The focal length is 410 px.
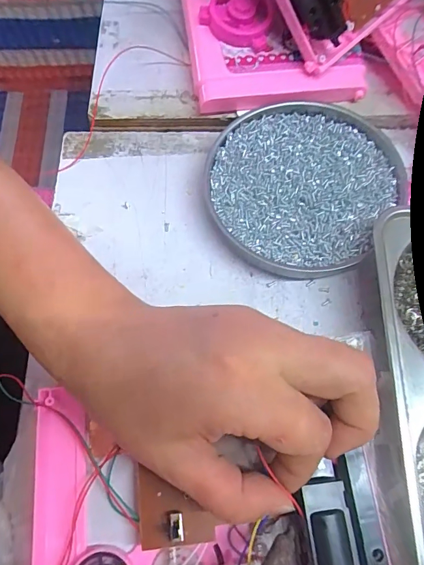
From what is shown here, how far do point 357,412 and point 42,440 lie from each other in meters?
0.155

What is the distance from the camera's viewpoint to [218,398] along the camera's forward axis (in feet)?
0.489

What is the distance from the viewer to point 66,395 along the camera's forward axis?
0.709 feet

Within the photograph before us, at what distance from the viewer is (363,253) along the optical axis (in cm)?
26.6

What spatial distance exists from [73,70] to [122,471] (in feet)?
3.962

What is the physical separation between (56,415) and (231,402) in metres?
0.113

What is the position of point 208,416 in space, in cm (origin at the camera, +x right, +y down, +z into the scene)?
(-0.1, 4.9, 15.1)

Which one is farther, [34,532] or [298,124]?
[298,124]

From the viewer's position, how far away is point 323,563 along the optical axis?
0.168 metres

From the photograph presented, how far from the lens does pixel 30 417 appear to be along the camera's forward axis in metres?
0.219

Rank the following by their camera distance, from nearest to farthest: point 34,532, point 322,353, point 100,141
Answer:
point 322,353 → point 34,532 → point 100,141

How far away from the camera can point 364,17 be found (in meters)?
0.293

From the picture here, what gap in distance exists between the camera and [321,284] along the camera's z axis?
0.923 ft

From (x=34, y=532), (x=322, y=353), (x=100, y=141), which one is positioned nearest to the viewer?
(x=322, y=353)

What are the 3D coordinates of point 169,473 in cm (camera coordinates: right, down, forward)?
(-1.8, 8.0, 17.3)

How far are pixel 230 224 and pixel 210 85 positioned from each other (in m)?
0.107

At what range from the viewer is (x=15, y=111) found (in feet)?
4.136

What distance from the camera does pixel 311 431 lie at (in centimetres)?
15.6

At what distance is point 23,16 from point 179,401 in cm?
118.6

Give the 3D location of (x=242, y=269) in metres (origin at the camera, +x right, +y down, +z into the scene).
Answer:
(0.022, -0.009, 0.288)

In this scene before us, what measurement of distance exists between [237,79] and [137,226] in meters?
0.131

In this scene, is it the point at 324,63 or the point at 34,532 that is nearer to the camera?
the point at 34,532

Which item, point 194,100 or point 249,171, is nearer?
point 249,171
